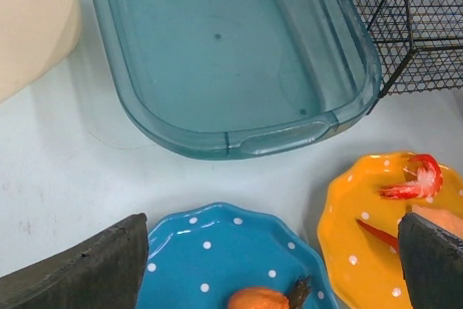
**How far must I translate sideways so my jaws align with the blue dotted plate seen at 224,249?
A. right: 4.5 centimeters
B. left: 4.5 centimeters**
B

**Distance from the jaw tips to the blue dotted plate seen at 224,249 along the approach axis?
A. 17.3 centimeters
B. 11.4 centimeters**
B

